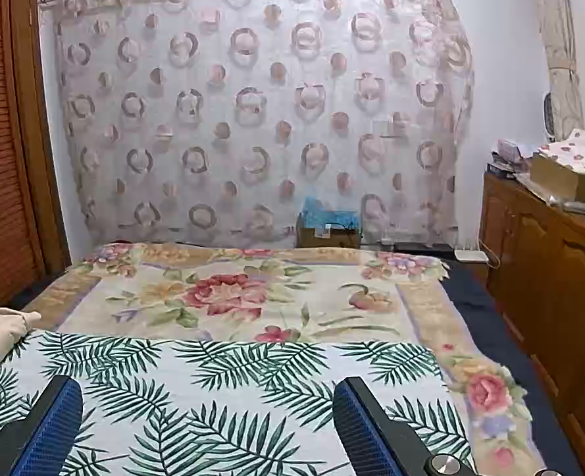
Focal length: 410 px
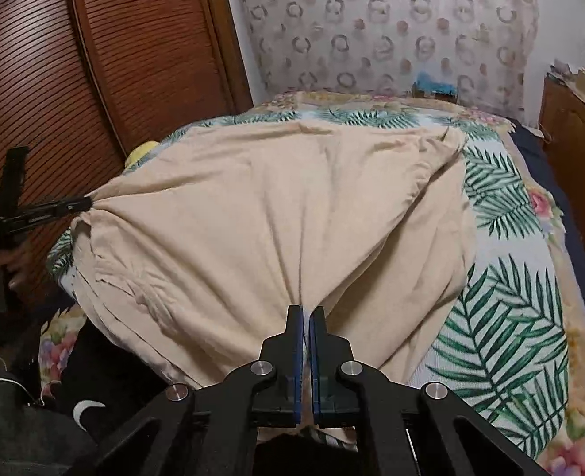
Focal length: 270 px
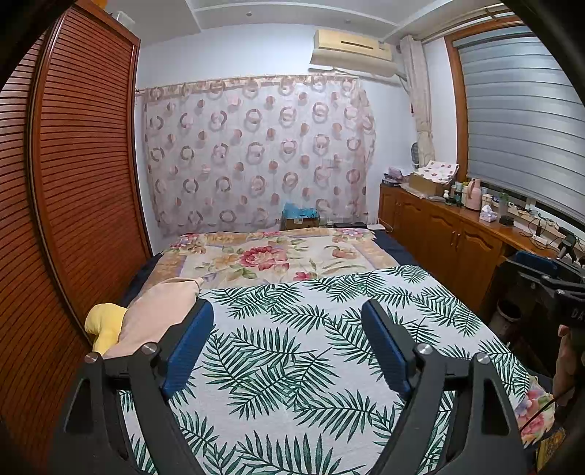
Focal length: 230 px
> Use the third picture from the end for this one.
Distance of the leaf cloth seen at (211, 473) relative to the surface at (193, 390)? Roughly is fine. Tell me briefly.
My estimate is 0.1 m.
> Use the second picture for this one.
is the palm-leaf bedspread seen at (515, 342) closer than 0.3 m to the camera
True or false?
true
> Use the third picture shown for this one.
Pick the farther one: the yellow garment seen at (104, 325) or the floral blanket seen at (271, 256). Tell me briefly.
I think the floral blanket.
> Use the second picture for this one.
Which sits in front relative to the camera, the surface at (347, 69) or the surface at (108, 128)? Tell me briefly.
The nearer one is the surface at (108, 128).
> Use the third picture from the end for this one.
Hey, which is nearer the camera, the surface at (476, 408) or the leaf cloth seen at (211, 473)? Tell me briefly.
The leaf cloth seen at (211, 473) is nearer.
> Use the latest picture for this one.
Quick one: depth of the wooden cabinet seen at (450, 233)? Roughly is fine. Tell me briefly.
The camera is 1.3 m from the wooden cabinet seen at (450, 233).
